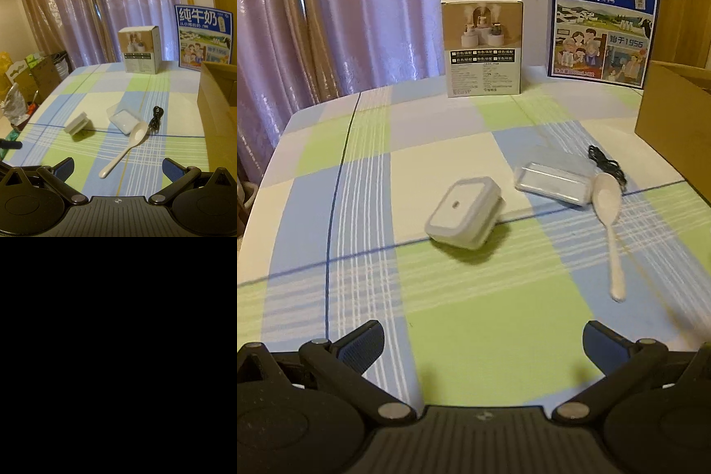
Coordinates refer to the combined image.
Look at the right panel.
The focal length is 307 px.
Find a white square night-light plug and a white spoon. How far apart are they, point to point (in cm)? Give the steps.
White square night-light plug: at (464, 212), depth ≈ 25.0 cm
White spoon: at (610, 218), depth ≈ 30.5 cm
Difference across the image ≈ 14.8 cm
Depth difference = 30.5 − 25.0 = 5.5 cm
Distance = √(difference across the image² + depth difference²) = √(14.8² + 5.5²) = 15.8 cm
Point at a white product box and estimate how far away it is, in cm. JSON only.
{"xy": [483, 48], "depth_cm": 42.8}
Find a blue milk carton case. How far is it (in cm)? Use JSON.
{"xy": [603, 33], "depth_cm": 47.4}
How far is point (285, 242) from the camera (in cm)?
28.6
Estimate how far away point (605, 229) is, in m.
0.298
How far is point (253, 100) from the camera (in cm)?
93.2
